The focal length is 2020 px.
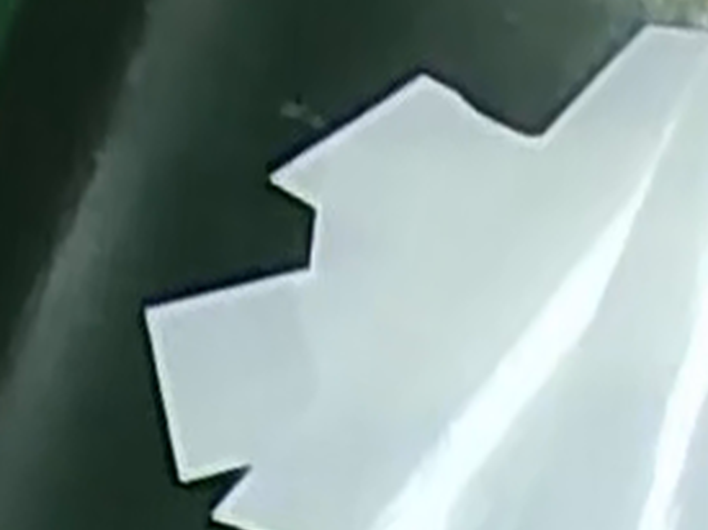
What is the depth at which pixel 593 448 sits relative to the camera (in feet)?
1.520

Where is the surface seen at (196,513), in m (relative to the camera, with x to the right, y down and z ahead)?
(-0.035, 0.056, 0.468)

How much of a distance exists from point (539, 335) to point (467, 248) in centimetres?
4.8

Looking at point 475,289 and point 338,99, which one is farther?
point 338,99

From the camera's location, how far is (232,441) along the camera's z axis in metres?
0.484

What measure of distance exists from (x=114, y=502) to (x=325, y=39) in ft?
0.594

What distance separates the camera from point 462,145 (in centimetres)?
55.6

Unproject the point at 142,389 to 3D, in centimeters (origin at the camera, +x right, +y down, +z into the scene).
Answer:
(-5.1, 3.0, 50.7)

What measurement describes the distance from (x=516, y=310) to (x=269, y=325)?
0.065 metres

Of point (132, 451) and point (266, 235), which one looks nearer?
point (132, 451)

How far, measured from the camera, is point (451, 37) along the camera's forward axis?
0.614m

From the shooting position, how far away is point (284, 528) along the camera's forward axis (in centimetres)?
45.8

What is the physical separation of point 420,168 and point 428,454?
109 millimetres

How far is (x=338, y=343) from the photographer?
1.641 feet

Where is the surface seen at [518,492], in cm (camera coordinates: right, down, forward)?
(3.7, 5.1, 45.3)

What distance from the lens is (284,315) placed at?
512 millimetres

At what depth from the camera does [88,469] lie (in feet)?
1.572

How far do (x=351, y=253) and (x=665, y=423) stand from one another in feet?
0.342

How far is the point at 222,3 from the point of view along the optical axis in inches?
23.54

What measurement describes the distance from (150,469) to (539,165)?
13.3 centimetres
